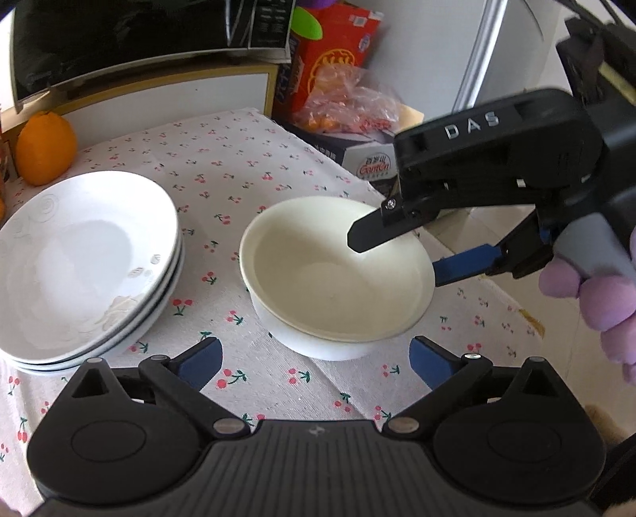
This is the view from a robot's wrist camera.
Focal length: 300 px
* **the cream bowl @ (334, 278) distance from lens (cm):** 18.9
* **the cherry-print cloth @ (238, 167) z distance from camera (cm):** 31.7
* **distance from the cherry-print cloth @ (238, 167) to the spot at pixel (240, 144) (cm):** 6.8
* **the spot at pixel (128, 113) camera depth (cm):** 33.7
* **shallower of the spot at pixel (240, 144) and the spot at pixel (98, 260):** spot at pixel (98, 260)
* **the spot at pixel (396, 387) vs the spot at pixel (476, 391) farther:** spot at pixel (396, 387)
